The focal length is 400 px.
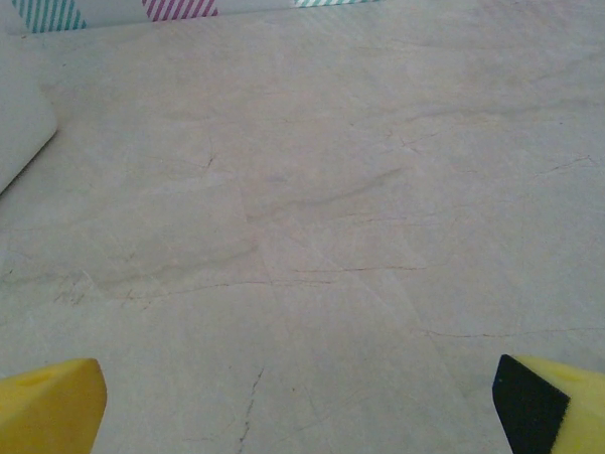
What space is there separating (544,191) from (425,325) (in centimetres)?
10.3

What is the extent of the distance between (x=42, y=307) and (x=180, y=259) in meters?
0.08

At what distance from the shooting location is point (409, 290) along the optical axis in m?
0.18

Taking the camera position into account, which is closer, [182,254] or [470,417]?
[470,417]

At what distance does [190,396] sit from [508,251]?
159 mm

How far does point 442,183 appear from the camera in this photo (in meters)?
0.22

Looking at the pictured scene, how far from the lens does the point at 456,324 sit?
6.68 inches

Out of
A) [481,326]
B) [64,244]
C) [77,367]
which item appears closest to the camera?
[77,367]

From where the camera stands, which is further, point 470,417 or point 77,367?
point 470,417

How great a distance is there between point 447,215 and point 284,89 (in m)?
0.17

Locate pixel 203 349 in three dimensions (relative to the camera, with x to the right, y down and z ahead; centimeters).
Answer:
(-4.5, 5.6, 17.9)

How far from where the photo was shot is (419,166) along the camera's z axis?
234mm

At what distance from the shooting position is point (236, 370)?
0.17 m

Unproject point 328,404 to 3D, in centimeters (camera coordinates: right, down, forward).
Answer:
(1.0, 7.0, 15.6)

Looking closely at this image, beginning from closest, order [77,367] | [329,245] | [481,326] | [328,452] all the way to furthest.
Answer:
[77,367], [328,452], [481,326], [329,245]

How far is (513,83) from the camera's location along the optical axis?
0.896ft

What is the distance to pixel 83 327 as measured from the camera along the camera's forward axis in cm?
19.6

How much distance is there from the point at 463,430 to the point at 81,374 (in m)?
0.13

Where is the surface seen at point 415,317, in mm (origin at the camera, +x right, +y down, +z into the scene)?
(49, 40, 174)

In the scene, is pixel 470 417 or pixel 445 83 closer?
pixel 470 417

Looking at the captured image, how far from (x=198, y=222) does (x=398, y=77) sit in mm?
185

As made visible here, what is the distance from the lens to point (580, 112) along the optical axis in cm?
24.4

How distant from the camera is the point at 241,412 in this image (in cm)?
15.9
